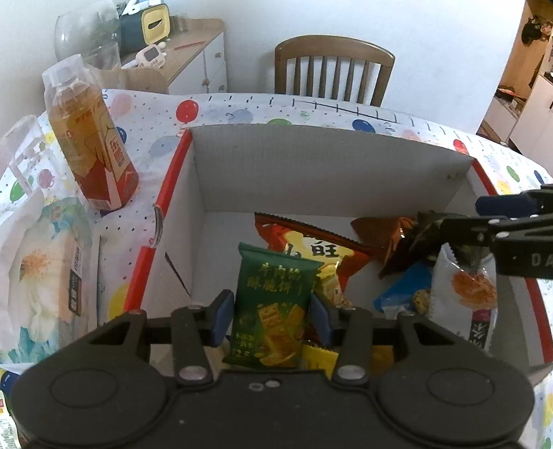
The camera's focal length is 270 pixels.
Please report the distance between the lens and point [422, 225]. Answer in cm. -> 20.4 cm or so.
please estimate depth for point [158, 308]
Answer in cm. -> It's roughly 14.4 cm from the lens.
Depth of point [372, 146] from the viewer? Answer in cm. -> It's roughly 21.8 cm from the lens.
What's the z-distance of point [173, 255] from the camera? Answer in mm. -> Maybe 176 mm.
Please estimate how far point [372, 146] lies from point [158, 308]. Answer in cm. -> I'd say 20.9 cm.
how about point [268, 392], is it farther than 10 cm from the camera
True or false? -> false
